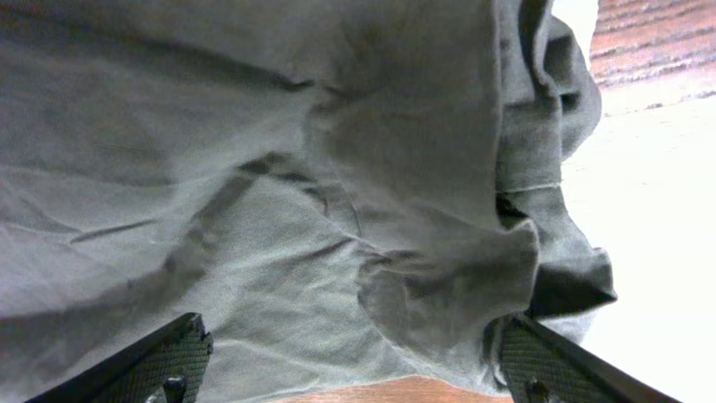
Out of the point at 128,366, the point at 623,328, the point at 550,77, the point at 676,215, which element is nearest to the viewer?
the point at 128,366

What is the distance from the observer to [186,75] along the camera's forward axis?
4.65 inches

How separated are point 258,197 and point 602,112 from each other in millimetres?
122

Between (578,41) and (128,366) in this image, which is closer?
(128,366)

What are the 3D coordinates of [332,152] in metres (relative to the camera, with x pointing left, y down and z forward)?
(0.008, -0.016, 0.126)

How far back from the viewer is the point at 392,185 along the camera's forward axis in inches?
4.76

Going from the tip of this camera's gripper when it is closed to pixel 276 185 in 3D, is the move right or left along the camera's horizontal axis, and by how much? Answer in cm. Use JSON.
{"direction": "left", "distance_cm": 2.9}

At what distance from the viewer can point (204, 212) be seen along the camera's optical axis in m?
0.14

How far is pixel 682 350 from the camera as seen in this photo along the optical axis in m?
0.16

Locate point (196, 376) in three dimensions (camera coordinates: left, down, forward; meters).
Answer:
(0.039, 0.044, 0.090)

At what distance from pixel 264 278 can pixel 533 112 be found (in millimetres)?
118

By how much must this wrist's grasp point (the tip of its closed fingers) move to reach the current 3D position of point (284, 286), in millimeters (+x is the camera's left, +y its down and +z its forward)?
(30, 2, 60)

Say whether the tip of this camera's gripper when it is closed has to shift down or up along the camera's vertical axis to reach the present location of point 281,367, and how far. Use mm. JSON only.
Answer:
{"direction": "down", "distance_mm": 45}

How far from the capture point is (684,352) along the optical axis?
156 mm

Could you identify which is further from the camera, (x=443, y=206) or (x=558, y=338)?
(x=443, y=206)

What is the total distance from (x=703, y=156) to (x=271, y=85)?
143 mm

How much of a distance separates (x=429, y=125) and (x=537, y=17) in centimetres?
4.0

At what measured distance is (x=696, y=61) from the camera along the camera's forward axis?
106 mm

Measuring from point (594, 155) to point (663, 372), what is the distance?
11.8cm

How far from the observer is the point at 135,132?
12.8cm

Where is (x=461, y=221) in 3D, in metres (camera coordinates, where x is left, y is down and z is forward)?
(-0.034, 0.007, 0.116)

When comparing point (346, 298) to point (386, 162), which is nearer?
point (386, 162)

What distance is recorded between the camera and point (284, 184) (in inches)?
5.33

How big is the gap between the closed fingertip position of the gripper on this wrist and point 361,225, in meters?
0.05

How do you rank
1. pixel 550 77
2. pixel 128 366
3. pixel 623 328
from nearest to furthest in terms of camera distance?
1. pixel 128 366
2. pixel 550 77
3. pixel 623 328

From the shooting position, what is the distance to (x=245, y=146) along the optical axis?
0.424ft
